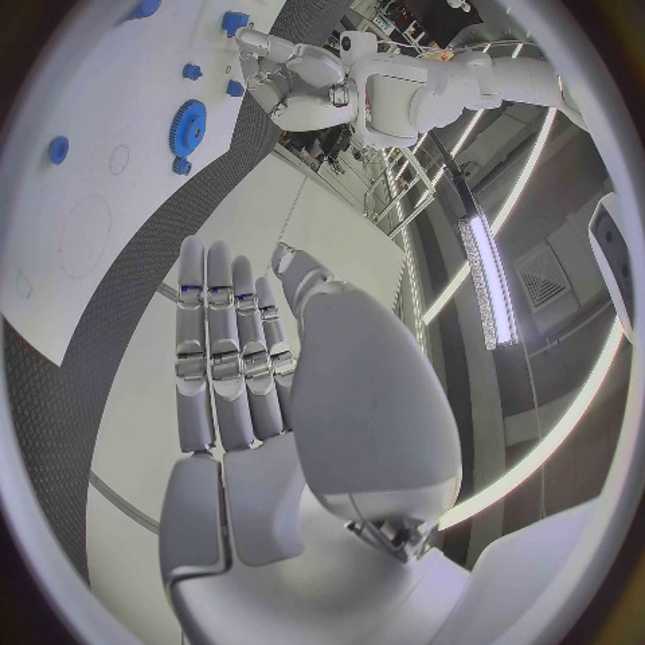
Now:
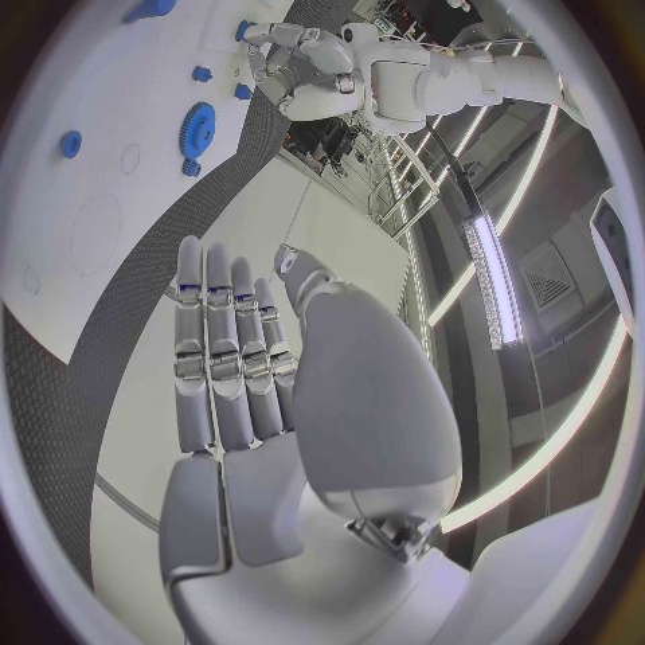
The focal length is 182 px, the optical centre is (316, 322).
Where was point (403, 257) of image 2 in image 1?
[399, 256]
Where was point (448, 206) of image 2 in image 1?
[444, 205]
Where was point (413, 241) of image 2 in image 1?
[409, 239]
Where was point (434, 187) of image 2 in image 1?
[430, 186]
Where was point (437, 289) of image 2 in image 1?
[432, 287]
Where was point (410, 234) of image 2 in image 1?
[406, 233]
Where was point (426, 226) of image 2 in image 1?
[422, 225]
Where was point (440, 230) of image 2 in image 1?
[435, 229]
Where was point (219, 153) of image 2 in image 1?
[211, 151]
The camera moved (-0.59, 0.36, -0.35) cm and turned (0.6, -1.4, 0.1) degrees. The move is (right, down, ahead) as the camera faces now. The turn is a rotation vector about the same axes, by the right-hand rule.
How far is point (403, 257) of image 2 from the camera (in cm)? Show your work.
In image 1: (399, 256)
Lens distortion: too large to triangulate
Estimated depth ~ 125.4 cm
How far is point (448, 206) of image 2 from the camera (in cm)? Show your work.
In image 1: (444, 205)
Lens distortion: too large to triangulate
Estimated depth ~ 244.1 cm
